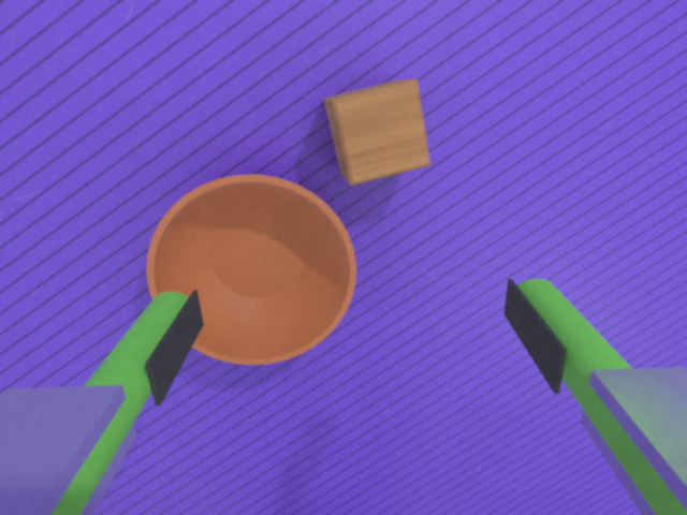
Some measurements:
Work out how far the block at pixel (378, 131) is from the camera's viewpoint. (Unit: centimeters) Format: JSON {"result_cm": 18.5}
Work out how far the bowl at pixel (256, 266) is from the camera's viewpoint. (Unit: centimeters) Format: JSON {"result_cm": 23.2}
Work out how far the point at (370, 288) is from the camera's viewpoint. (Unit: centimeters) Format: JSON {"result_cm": 25.0}
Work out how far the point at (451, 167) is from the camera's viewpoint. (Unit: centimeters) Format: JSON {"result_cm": 23.2}
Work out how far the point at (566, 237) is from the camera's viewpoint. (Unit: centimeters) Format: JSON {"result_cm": 25.6}
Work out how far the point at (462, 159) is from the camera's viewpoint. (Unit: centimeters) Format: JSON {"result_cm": 23.1}
